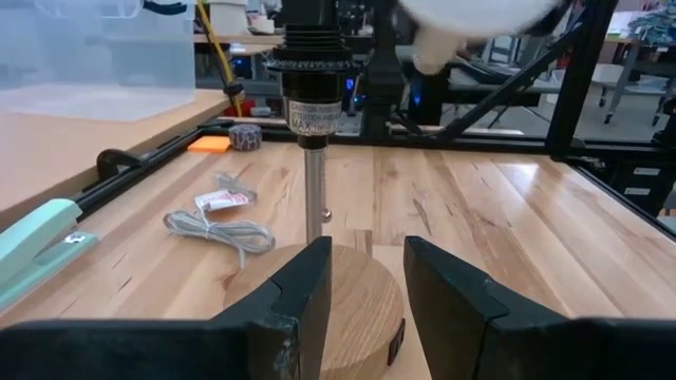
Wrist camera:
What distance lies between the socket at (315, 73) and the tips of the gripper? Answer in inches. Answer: 4.7
